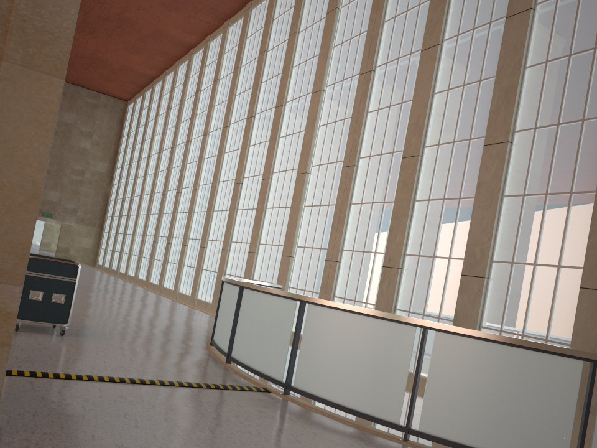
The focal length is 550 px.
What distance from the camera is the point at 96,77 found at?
52.3 m

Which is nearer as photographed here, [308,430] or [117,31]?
[308,430]

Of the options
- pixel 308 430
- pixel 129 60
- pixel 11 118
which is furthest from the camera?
pixel 129 60

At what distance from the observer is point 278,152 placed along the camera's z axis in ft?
84.3

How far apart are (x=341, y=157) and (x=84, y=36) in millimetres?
30423

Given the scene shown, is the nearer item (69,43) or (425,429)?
(69,43)

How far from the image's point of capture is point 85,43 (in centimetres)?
4419

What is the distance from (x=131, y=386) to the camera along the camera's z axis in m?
8.02

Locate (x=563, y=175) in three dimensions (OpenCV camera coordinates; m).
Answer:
(6.08, -1.10, 12.78)

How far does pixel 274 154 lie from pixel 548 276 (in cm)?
1555

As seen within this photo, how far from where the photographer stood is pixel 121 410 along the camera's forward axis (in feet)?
22.0

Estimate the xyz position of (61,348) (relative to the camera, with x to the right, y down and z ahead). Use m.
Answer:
(-4.33, 2.27, 9.87)

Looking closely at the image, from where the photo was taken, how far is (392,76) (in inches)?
761

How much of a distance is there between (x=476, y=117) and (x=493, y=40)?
217cm

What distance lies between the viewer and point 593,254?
11568 millimetres

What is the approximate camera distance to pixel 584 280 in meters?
11.6

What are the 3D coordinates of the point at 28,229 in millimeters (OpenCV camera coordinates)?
(-2623, 52, 5330)

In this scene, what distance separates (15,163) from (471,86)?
13.5 meters

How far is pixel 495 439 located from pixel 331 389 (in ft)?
8.37

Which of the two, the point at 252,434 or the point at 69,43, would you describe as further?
the point at 252,434

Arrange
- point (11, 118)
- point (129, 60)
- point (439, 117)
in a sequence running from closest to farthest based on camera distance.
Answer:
point (11, 118) < point (439, 117) < point (129, 60)

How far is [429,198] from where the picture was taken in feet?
53.7

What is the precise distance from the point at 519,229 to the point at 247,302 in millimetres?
6982
